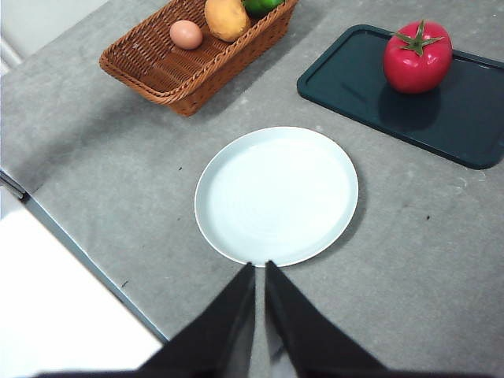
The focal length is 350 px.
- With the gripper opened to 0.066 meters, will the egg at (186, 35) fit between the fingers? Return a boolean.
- true
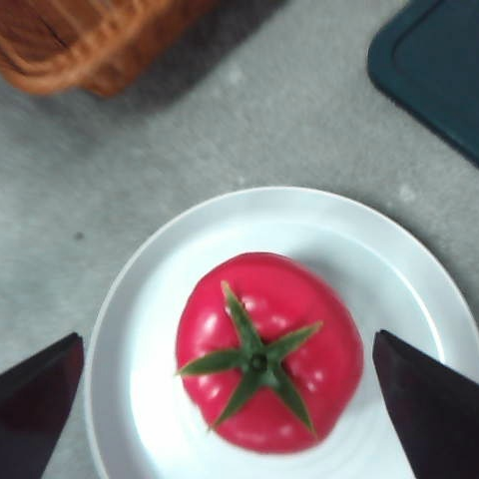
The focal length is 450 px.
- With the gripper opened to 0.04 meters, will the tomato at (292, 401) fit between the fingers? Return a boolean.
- false
